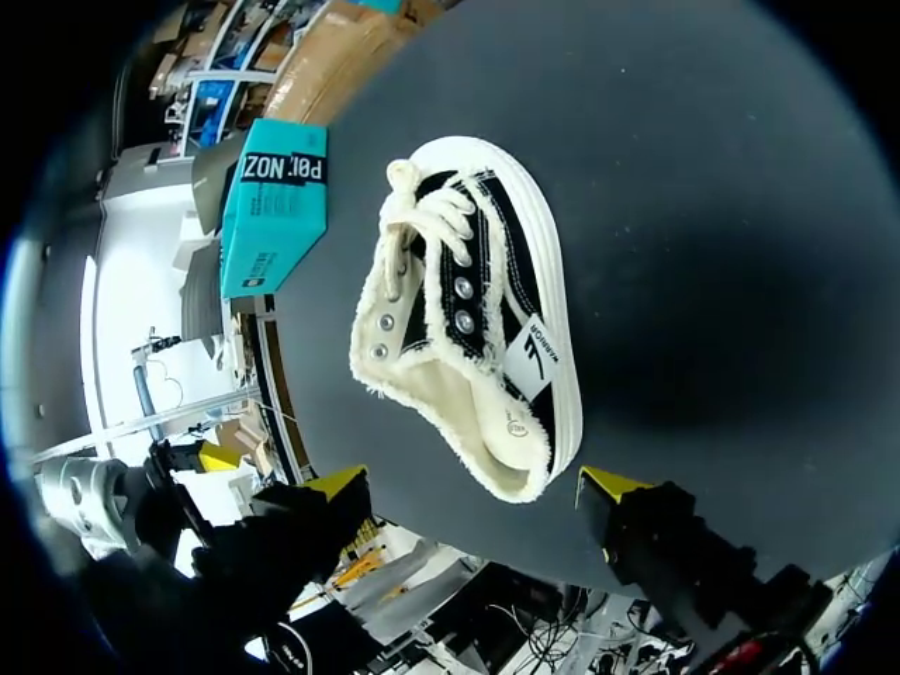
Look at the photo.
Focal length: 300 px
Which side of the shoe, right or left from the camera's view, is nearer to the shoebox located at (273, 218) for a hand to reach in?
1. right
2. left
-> 2. left
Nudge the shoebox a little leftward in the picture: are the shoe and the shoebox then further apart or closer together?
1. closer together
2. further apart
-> 2. further apart
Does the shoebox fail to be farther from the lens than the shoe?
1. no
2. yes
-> 1. no
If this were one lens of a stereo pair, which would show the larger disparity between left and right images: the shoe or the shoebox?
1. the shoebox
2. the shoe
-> 2. the shoe
